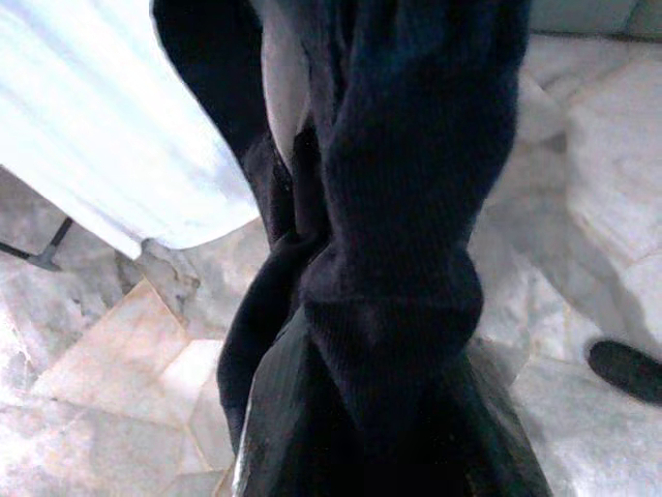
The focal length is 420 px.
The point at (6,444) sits 86.3 centimeters from the camera.
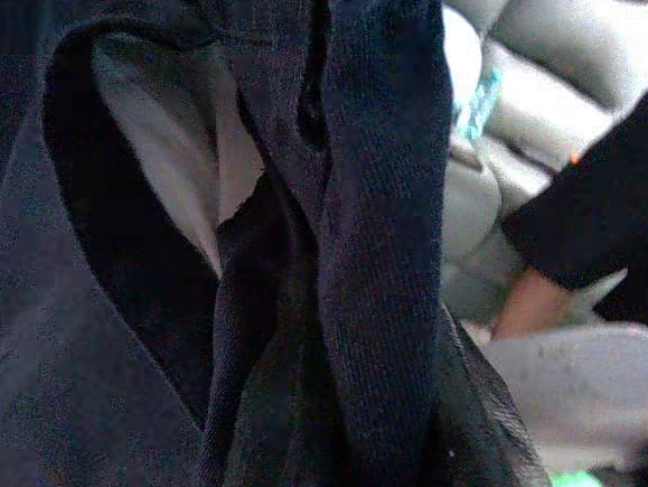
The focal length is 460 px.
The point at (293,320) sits 6.9 centimeters from the camera.
